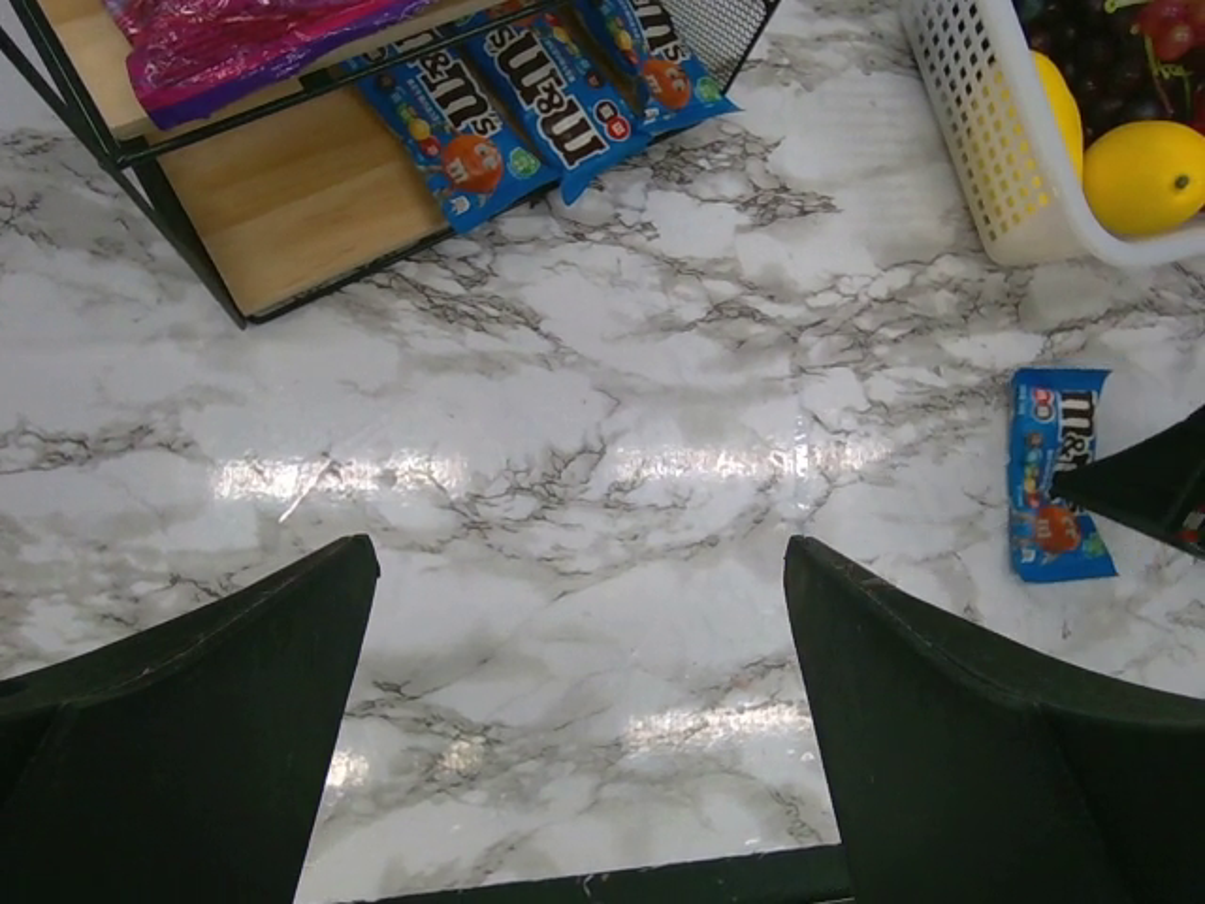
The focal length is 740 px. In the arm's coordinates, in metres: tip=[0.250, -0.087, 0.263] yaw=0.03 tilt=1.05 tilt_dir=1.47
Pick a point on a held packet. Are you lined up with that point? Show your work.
Held packet: at (1051, 466)
Where the gripper would land if lowered vertically: (491, 571)
Error right in the picture ~ 0.341 m
Error up in the picture ~ 0.064 m
Picture right, in the arm's axes = (cos(yaw), sin(yaw)) = (cos(0.03), sin(0.03)) = (1.000, 0.030)
Picture up, in the arm's axes = (-sin(yaw), cos(yaw)) = (-0.030, 1.000)
Move = error right * picture right + error up * picture up = 0.341 * (1.000, 0.030) + 0.064 * (-0.030, 1.000) = (0.339, 0.074) m
Goal = tip + move = (0.250, -0.087) + (0.339, 0.074) = (0.589, -0.013) m
Length of the move = sqrt(0.339**2 + 0.074**2) = 0.347 m
Lined up (within 0.02 m)? 0.347 >= 0.02, so no
